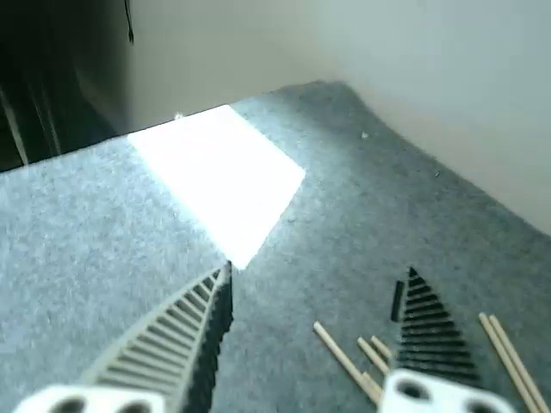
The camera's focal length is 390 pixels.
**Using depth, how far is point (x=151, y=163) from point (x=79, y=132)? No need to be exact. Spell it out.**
Seventy-two centimetres.

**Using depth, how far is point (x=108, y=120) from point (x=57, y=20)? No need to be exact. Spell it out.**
Forty-seven centimetres.

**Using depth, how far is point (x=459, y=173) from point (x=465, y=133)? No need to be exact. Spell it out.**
Five centimetres.

